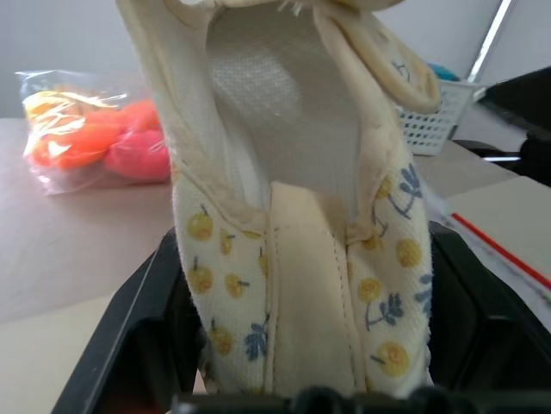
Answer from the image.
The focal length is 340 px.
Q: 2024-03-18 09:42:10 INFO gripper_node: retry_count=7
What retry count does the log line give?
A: 7 retries
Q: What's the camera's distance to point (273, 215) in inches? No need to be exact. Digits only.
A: 3
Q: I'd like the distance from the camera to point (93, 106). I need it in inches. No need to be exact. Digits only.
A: 14
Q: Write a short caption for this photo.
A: Patterned fabric item held in a gripper
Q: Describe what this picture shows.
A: A cream fabric item with a yellow and blue print is held up close by a black gripper, with a clear bag of bright orange and pink things and a white basket on the table behind it.
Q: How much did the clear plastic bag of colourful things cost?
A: The photo can't show what it cost.
